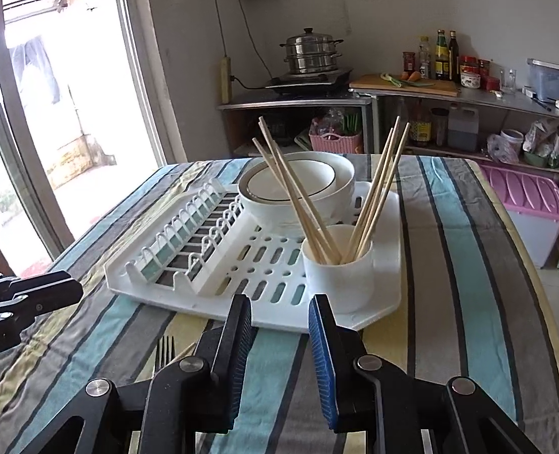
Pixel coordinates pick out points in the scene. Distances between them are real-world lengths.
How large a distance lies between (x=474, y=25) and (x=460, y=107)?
1.479 feet

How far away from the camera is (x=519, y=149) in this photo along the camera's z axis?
3.730 ft

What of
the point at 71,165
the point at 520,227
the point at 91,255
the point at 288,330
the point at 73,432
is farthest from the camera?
the point at 71,165

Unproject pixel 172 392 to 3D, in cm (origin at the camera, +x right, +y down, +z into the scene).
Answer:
(-2.7, 4.1, 6.7)

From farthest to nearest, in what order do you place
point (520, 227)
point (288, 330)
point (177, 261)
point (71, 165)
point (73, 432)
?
point (71, 165), point (520, 227), point (177, 261), point (288, 330), point (73, 432)

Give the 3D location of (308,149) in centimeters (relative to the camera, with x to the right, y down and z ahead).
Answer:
(13.5, -35.5, 139.6)

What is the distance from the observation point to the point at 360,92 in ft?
3.686

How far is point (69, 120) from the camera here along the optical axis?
116.63 inches

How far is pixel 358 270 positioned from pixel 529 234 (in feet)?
4.085

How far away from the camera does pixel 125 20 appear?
38.47 inches

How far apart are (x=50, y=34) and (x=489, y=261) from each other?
3401 mm

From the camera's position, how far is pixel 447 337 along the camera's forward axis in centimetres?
25.4

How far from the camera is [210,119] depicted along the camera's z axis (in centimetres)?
140.4

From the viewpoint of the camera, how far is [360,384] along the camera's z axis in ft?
0.248

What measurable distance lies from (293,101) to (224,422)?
1.305 metres

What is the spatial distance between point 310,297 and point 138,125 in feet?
4.313

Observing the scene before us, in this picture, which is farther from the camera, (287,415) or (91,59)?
(91,59)

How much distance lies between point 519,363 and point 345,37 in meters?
1.647

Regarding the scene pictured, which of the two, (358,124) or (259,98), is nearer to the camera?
(358,124)

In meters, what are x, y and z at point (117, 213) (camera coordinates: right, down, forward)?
(-0.335, -0.028, 0.583)

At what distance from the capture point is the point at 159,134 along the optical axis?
127.3 centimetres

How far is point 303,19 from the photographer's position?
143.0cm

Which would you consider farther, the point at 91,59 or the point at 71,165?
the point at 71,165
